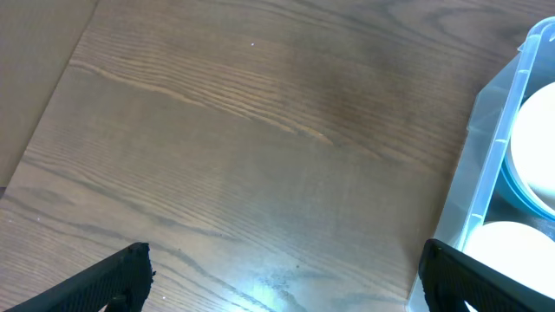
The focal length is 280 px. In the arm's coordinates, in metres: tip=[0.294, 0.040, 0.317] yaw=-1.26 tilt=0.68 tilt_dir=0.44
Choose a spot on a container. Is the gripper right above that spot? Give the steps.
Container: at (526, 74)
Going straight down, the gripper lands at: (299, 227)
Offset right in the picture ≈ 0.228 m
Offset up in the picture ≈ 0.155 m
Picture right, in the arm's axes = (cos(yaw), sin(yaw)) = (cos(-1.26), sin(-1.26)) = (0.306, -0.952)
Picture up, in the arm's axes = (-sin(yaw), cos(yaw)) = (0.952, 0.306)
Move = offset right × picture right + offset up × picture up = 0.228 × (0.306, -0.952) + 0.155 × (0.952, 0.306) = (0.217, -0.170) m
Target = tip + move = (0.294, 0.040) + (0.217, -0.170) = (0.511, -0.130) m
Length of the move = √(0.217² + (-0.170)²) = 0.276 m
Lined up (within 0.02 m)? 0.276 ≥ 0.02, so no
